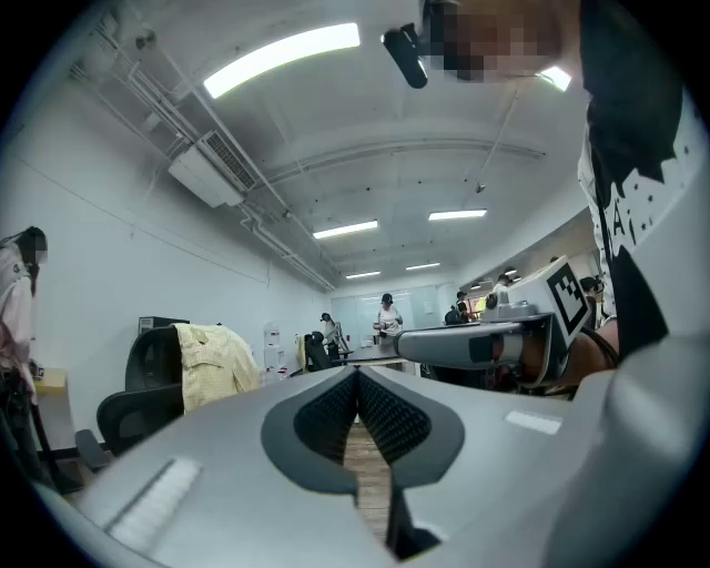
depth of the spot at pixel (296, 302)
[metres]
4.60m or so.
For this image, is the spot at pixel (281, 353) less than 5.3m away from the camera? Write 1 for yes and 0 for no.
1
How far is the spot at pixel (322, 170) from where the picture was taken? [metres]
2.51m or so.
